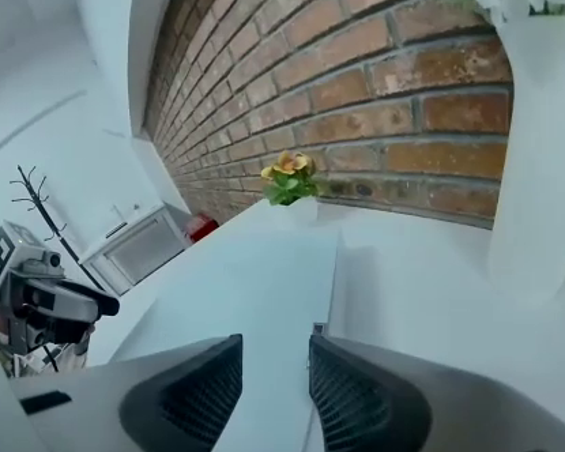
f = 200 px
the spot at (462, 312)-the spot at (388, 112) closer to camera = The spot at (462, 312).
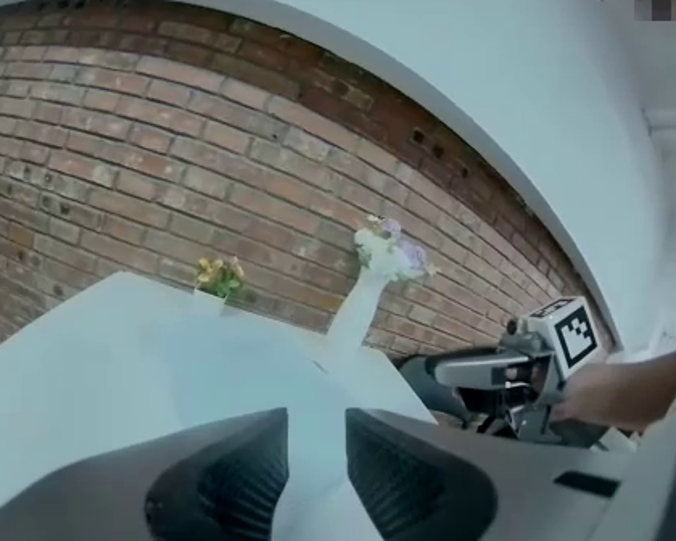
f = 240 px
the spot at (158, 129)-the spot at (528, 308) closer to camera = The spot at (158, 129).
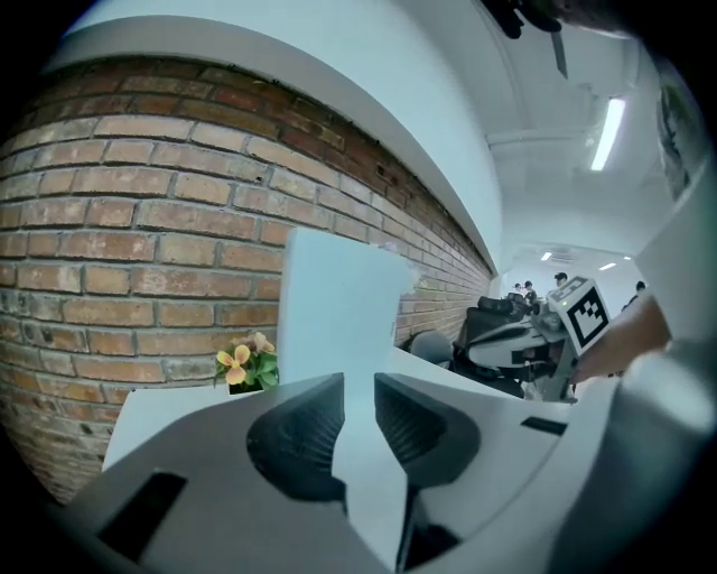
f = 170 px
the spot at (398, 249)-the spot at (512, 332) closer to camera = The spot at (512, 332).
